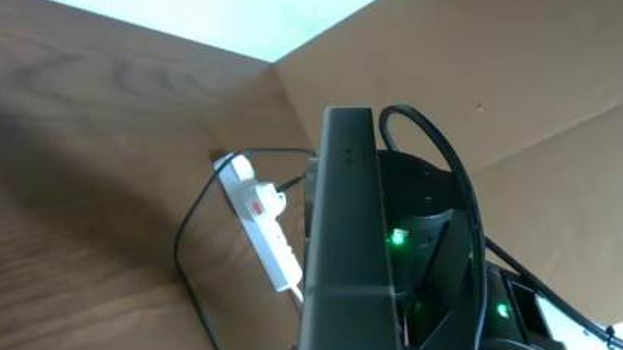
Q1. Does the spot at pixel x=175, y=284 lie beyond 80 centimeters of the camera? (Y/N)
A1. N.

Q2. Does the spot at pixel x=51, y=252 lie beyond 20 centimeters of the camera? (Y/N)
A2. Y.

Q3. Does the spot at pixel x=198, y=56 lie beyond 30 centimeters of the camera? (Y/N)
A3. Y.

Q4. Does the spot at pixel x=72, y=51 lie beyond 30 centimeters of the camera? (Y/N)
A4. Y.

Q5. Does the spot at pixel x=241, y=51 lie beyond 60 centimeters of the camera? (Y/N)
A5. Y.

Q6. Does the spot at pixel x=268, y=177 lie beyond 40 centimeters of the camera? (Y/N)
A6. Y.

